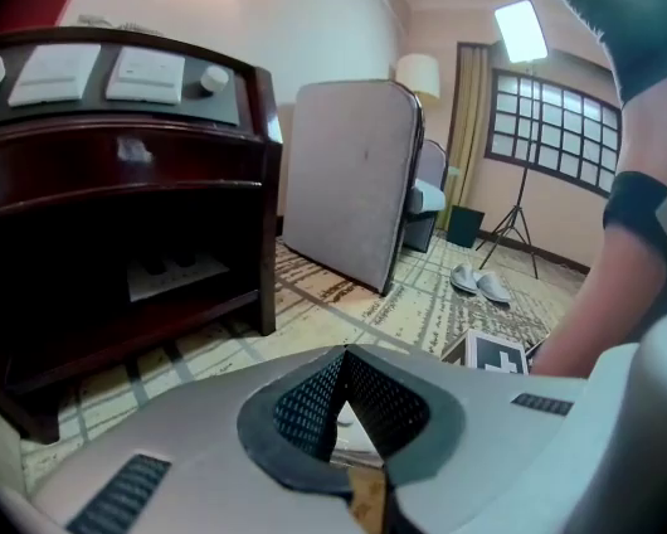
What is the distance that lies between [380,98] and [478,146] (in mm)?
2037

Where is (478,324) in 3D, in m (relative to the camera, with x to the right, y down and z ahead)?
(0.444, 0.187, 0.495)

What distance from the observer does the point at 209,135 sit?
17.8 centimetres

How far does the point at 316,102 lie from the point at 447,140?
1736mm

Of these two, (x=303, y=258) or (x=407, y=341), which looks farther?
(x=303, y=258)

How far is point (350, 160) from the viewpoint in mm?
524

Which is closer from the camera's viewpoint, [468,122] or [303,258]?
[303,258]

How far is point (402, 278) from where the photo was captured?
728 mm

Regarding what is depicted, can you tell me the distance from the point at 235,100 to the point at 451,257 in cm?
126.0

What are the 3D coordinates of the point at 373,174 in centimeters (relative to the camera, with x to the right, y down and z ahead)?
(11.1, -26.1, 49.3)

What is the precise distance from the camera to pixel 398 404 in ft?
0.215

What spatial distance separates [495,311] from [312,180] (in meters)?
0.822

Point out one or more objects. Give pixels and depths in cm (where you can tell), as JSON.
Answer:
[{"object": "dark nightstand", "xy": [110, 181]}, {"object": "upholstered chair", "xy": [349, 181], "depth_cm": 54.9}]

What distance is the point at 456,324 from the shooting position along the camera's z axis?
49.3cm

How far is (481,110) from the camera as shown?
4.242 feet

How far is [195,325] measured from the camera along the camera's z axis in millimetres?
258

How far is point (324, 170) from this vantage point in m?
0.600

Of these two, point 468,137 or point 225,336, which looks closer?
point 225,336
